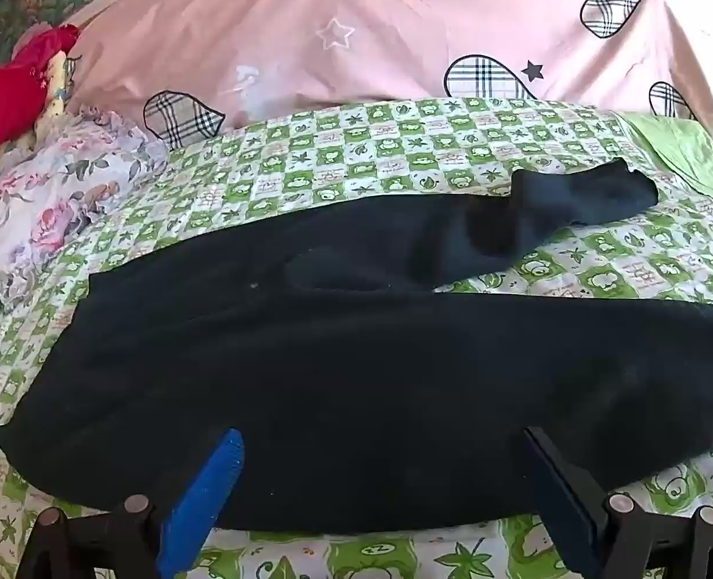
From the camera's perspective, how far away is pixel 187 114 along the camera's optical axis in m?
0.547

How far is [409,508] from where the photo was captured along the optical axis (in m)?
0.138

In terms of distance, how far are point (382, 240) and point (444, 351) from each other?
14.0 cm

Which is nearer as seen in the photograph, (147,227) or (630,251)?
(630,251)

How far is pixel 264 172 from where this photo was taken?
1.510 feet

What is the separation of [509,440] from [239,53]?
640 millimetres

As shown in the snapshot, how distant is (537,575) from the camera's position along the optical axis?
0.103 metres

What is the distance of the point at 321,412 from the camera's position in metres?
0.176

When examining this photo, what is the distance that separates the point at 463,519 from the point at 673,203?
1.460 ft

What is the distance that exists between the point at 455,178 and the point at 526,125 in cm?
20.5

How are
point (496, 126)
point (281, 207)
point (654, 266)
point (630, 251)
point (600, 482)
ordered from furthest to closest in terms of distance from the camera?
point (496, 126) → point (281, 207) → point (630, 251) → point (654, 266) → point (600, 482)

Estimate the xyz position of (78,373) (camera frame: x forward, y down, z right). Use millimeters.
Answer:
(218, 59, -226)

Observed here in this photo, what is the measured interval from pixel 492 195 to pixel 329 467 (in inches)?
13.40

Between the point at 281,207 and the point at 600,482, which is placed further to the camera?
the point at 281,207

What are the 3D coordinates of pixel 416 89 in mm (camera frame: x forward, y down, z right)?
(550, -354, 99)

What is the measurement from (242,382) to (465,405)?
0.407 ft

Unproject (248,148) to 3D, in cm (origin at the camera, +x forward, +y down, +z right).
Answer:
(51.9, -22.6, -17.2)

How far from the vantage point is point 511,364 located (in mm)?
182

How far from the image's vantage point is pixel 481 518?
5.12 inches

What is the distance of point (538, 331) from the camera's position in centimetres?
19.4

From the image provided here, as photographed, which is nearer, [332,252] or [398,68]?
[332,252]

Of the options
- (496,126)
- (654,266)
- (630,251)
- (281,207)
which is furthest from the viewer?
(496,126)

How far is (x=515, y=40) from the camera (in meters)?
0.494
